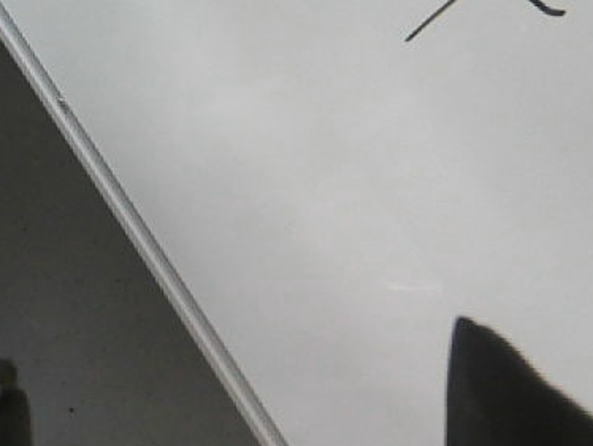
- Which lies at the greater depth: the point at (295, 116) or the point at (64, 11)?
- the point at (64, 11)
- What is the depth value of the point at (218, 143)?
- 41.7 cm
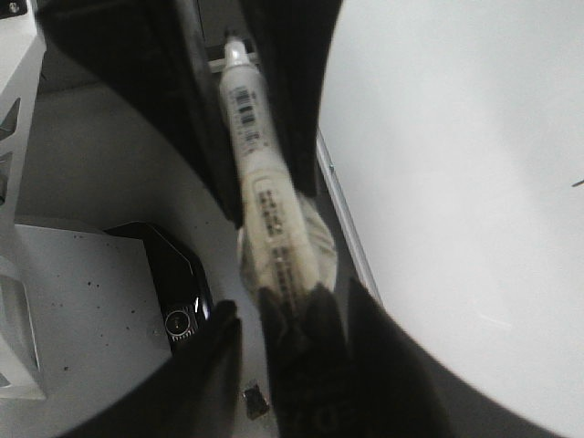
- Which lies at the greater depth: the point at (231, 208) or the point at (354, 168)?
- the point at (354, 168)
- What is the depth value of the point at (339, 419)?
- 8.7 cm
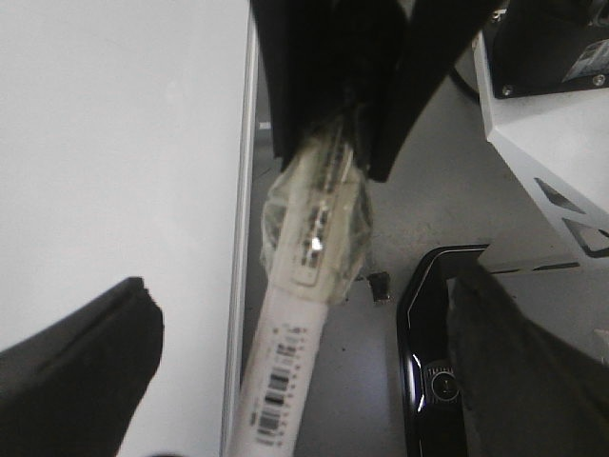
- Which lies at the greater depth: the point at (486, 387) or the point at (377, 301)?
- the point at (377, 301)
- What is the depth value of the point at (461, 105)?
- 115.0 cm
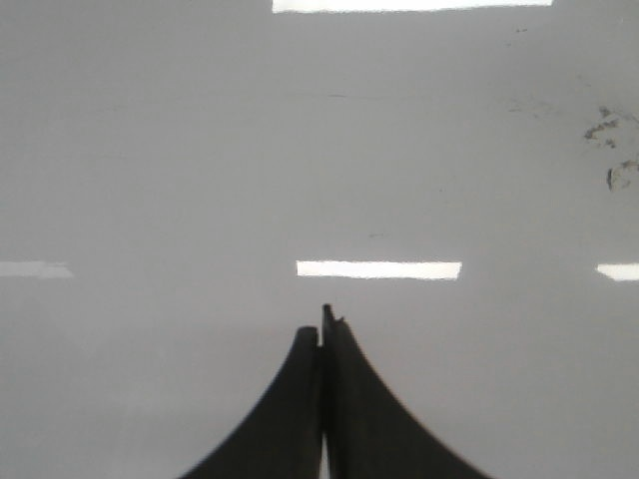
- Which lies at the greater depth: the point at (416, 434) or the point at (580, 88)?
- the point at (580, 88)
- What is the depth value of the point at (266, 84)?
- 35.0 cm
